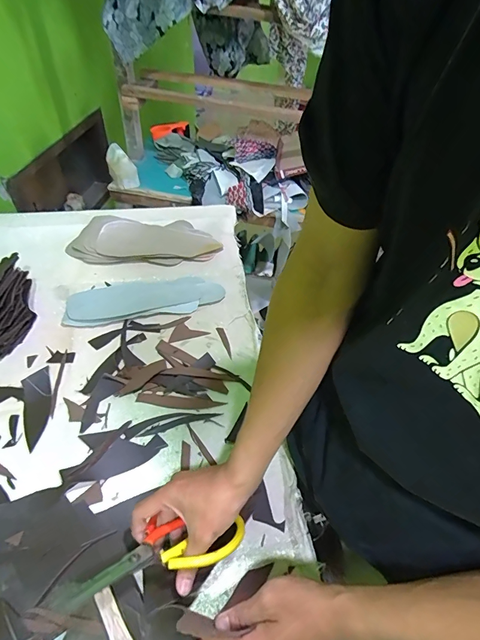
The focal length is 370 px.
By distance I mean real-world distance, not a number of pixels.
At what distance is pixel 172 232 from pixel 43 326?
0.332m

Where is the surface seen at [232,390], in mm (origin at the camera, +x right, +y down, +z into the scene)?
(-12, 117, 619)

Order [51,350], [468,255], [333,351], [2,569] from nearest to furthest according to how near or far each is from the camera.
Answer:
[468,255], [333,351], [2,569], [51,350]

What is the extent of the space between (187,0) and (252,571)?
1.125 m

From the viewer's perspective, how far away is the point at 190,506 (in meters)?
0.413

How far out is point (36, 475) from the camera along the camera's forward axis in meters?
0.507

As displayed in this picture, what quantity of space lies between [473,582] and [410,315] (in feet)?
0.731

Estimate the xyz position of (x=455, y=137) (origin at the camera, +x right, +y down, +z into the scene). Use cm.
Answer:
(11.0, -9.3, 19.0)

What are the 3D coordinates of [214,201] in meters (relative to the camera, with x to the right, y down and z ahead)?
(-0.077, -0.357, 1.124)

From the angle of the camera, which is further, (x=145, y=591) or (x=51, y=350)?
(x=51, y=350)

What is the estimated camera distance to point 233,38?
1.058m

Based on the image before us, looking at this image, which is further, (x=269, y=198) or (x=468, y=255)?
(x=269, y=198)

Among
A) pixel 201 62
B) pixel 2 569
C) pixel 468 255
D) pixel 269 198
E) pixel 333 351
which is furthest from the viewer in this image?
pixel 201 62

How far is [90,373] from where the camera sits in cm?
62.3

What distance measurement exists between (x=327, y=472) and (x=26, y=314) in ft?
1.763

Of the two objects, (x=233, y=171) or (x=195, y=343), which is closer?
(x=195, y=343)

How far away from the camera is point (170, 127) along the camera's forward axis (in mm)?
1302

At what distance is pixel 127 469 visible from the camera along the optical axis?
52.6 cm

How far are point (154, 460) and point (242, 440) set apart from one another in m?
0.195

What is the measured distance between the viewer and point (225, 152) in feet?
4.076

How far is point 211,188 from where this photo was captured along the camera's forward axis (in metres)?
1.136

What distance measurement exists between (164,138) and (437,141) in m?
1.237

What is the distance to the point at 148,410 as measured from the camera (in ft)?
1.924
